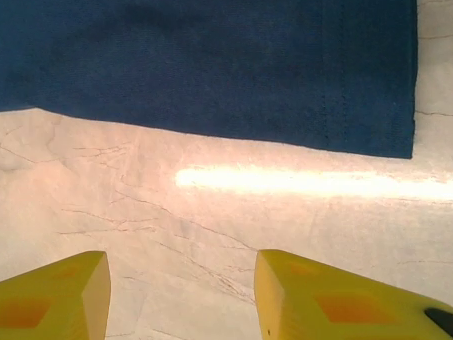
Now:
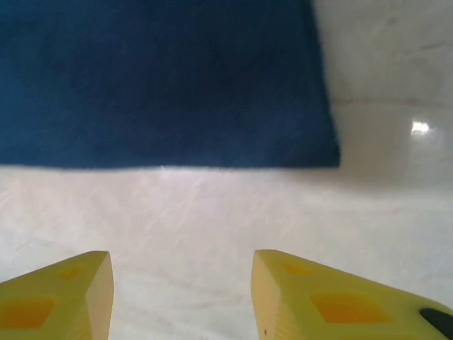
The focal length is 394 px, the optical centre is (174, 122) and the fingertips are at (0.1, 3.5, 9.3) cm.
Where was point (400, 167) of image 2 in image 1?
out of view
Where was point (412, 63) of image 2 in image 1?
out of view
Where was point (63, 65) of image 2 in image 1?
[220, 53]
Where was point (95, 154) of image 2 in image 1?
[219, 124]
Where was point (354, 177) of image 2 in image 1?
[422, 170]
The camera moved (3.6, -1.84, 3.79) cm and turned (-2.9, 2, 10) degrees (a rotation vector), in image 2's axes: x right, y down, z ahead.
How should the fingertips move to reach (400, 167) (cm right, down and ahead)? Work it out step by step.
Match in image 1: out of view, so can't triangulate
Depth ≈ 9.2 cm
Right of the camera = (x − centre x) × depth / focal length = (400 − 174) × 9.2 / 394 = 5.3 cm
Down from the camera = (y − centre y) × depth / focal length = (167 − 122) × 9.2 / 394 = 1.1 cm
Offset = (right, down, depth) − fingertips = (5.3, 1.1, 9.2) − (0.1, 3.5, 9.3) = (5.2, -2.4, -0.1) cm
Between the fingers? no
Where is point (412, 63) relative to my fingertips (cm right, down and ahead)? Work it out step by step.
Match in image 1: out of view, so can't triangulate
Depth ≈ 8.1 cm
Right of the camera = (x − centre x) × depth / focal length = (412 − 174) × 8.1 / 394 = 4.9 cm
Down from the camera = (y − centre y) × depth / focal length = (63 − 122) × 8.1 / 394 = -1.2 cm
Offset = (right, down, depth) − fingertips = (4.9, -1.2, 8.1) − (0.1, 3.5, 9.3) = (4.8, -4.7, -1.2) cm
Between the fingers? no
